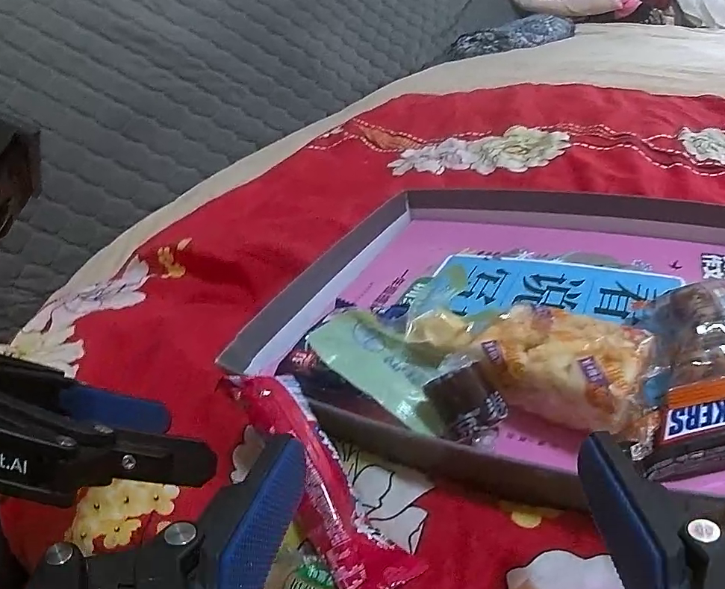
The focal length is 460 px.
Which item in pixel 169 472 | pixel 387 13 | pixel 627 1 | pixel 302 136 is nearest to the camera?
pixel 169 472

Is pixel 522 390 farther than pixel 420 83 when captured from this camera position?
No

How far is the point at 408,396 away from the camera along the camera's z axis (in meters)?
0.21

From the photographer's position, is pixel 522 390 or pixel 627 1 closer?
pixel 522 390

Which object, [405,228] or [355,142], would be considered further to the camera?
[355,142]

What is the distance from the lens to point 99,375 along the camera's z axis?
326 mm

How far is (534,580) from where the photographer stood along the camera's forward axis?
13.4 centimetres

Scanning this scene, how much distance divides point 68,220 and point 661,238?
73.3 centimetres

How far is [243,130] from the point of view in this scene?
2.618 ft

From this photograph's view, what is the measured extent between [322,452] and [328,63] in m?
0.95

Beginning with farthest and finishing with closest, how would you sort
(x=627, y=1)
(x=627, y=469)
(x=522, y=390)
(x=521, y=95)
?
(x=627, y=1)
(x=521, y=95)
(x=522, y=390)
(x=627, y=469)

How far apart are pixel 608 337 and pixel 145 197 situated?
2.306 feet

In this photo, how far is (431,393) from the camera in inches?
7.42

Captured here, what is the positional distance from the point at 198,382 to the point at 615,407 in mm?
235

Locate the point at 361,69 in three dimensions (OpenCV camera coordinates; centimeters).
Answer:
(-2.0, -53.2, 99.6)

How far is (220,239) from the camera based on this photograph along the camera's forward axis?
1.410 feet

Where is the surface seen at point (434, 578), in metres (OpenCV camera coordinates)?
(0.024, 0.108, 0.150)

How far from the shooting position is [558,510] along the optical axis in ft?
0.49

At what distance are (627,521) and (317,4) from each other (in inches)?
42.80

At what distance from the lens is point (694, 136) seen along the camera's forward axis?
1.217 feet

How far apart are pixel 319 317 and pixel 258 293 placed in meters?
0.08

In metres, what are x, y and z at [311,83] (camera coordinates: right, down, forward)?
(-0.122, -0.444, 0.902)

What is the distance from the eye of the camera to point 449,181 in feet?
1.47
